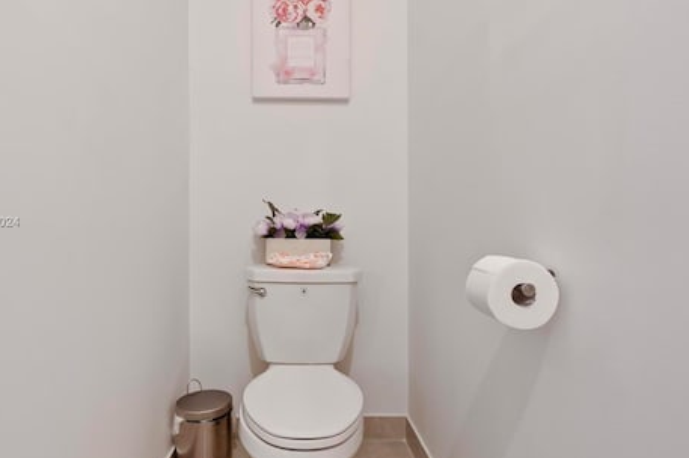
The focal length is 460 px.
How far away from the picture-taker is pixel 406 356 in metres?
1.89

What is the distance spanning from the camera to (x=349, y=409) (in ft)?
4.05

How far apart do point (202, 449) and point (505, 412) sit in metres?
0.96

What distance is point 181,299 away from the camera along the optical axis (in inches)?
65.7

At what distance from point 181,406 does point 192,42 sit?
4.45 ft

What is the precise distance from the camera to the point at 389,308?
188 cm

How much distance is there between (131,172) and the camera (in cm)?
121

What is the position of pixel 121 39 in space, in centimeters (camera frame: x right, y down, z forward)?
(-58, -49, 113)

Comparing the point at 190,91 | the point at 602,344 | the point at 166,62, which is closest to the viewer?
the point at 602,344

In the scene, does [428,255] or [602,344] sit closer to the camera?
[602,344]

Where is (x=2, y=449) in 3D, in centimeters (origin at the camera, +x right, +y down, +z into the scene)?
(-54, 35, 69)

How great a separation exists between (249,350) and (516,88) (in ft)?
4.42

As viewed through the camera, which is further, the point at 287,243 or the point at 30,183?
the point at 287,243

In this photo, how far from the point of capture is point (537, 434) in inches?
36.2

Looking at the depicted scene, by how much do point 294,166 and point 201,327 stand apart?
74 cm

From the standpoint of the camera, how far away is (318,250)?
168 centimetres

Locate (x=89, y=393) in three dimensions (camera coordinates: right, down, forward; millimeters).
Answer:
(-555, 358, 960)

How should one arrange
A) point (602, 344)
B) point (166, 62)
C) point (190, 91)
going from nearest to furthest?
point (602, 344)
point (166, 62)
point (190, 91)

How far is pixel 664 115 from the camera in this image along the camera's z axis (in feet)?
2.04

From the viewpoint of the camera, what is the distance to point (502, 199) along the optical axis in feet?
3.48

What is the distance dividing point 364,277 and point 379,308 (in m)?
0.14

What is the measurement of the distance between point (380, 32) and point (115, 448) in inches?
66.4

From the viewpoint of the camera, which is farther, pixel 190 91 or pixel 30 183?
pixel 190 91
